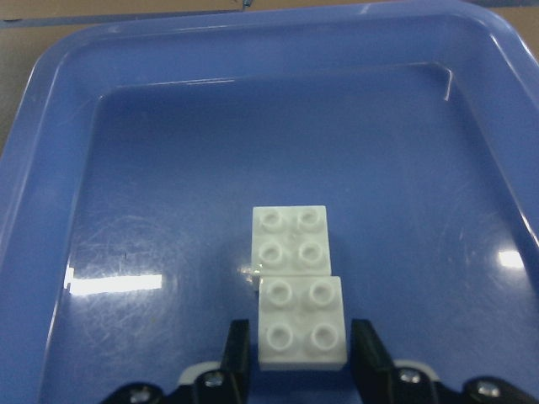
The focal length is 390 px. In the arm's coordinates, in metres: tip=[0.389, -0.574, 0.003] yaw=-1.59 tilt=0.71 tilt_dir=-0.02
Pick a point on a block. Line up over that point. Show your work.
Block: pixel (301, 334)
Where the gripper would land: (300, 342)
Error right in the picture: about -0.001 m
Error up in the picture: about -0.002 m
Picture right, in the arm's axes = (cos(yaw), sin(yaw)) = (cos(-1.59), sin(-1.59)) = (-0.019, -1.000)
Picture up, in the arm's axes = (-sin(yaw), cos(yaw)) = (1.000, -0.019)
Move = error right * picture right + error up * picture up = -0.001 * (-0.019, -1.000) + (-0.002) * (1.000, -0.019) = (-0.002, 0.001) m
Target = tip + move = (0.389, -0.574) + (-0.002, 0.001) = (0.387, -0.573) m
Length of the move = sqrt((-0.002)^2 + 0.001^2) = 0.002 m
Already lined up (within 0.02 m)? 0.002 < 0.02, so yes
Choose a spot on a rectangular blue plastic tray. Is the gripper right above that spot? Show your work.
Rectangular blue plastic tray: pixel (390, 115)
Where the gripper would land: (300, 342)
Error right in the picture: about 0.058 m
Error up in the picture: about 0.124 m
Picture right, in the arm's axes = (cos(yaw), sin(yaw)) = (cos(-1.59), sin(-1.59)) = (-0.019, -1.000)
Picture up, in the arm's axes = (-sin(yaw), cos(yaw)) = (1.000, -0.019)
Move = error right * picture right + error up * picture up = 0.058 * (-0.019, -1.000) + 0.124 * (1.000, -0.019) = (0.123, -0.060) m
Target = tip + move = (0.389, -0.574) + (0.123, -0.060) = (0.512, -0.634) m
Length of the move = sqrt(0.123^2 + (-0.060)^2) = 0.137 m
Lined up (within 0.02 m)? 0.137 >= 0.02, so no
